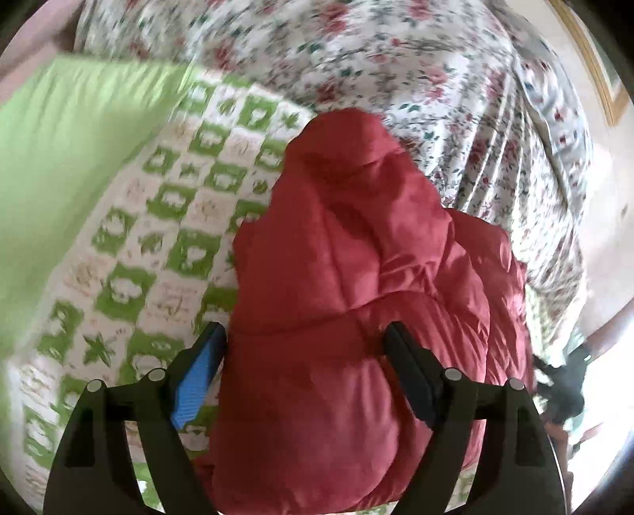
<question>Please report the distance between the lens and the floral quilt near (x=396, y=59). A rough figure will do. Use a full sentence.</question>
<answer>Judging by eye, the floral quilt near (x=396, y=59) is 20 cm from the camera.</answer>
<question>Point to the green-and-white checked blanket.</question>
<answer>(x=158, y=221)</answer>
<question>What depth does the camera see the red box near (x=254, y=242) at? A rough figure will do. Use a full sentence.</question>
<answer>I can't see the red box here.</answer>
